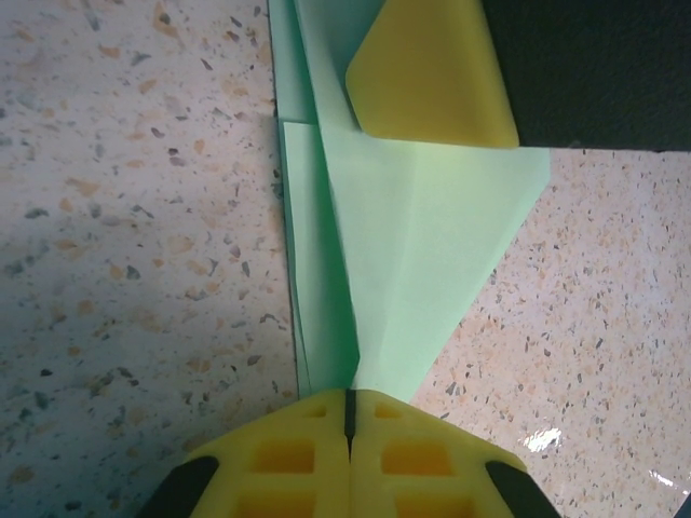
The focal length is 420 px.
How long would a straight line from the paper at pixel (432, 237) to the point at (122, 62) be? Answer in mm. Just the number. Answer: 79
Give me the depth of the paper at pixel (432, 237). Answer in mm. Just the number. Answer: 112
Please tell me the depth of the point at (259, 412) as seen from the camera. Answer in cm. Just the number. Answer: 8.6
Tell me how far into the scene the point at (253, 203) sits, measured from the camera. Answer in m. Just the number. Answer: 0.087
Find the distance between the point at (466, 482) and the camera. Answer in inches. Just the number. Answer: 2.2
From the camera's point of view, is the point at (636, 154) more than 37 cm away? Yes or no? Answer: No
